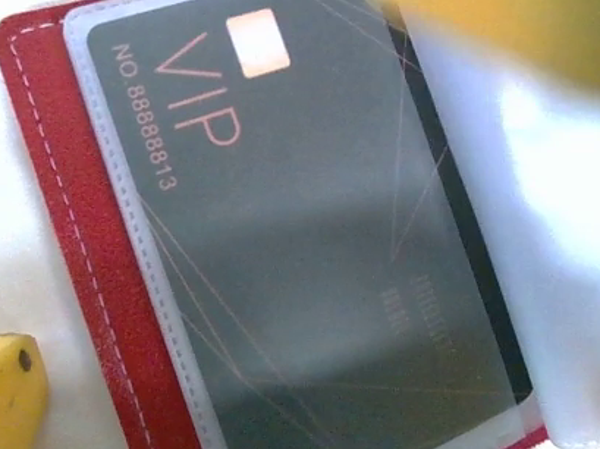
In this wrist-cam shot, is the card holder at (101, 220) on the left or the right side of the fingers?
A: left
B: right
A
How long is a straight line from the fingertips to the credit card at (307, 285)?
0.014 meters
Where does the card holder lie vertically with respect to the gripper's line of approach, according to the wrist camera?
A: 0.021 meters down
B: 0.021 meters up
B
